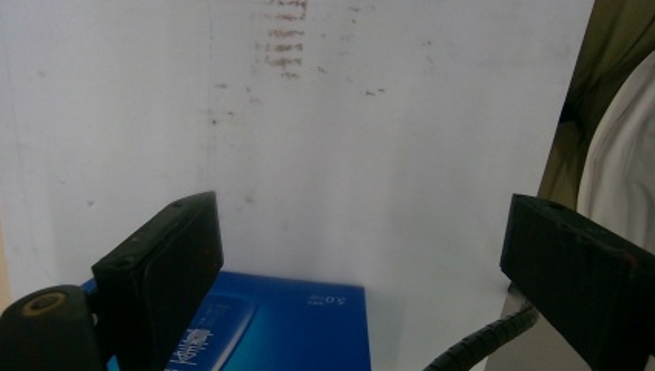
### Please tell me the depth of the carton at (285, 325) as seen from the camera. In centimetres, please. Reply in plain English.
The distance from the camera to the carton at (285, 325) is 26.3 cm.

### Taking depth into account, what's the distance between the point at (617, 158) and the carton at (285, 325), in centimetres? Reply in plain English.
From the point at (617, 158) to the carton at (285, 325) it is 38.4 cm.

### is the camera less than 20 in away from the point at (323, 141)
yes

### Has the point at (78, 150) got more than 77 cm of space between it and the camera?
no

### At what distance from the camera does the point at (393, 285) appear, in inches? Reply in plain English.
From where the picture was taken, the point at (393, 285) is about 12.9 in away.

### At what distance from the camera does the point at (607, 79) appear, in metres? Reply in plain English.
The estimated depth of the point at (607, 79) from the camera is 0.372 m.

